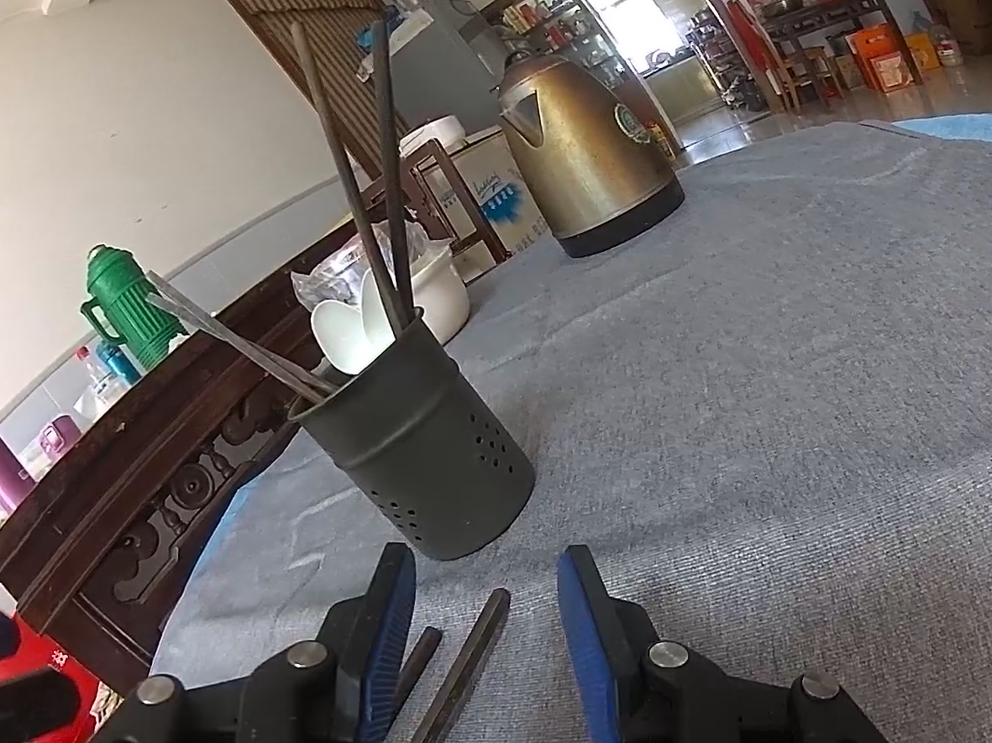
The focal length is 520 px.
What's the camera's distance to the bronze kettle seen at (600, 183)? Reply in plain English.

Roughly 0.459 meters.

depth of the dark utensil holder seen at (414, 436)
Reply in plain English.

Estimated at 0.213 meters.

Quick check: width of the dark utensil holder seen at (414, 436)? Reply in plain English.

Something like 0.068 meters.

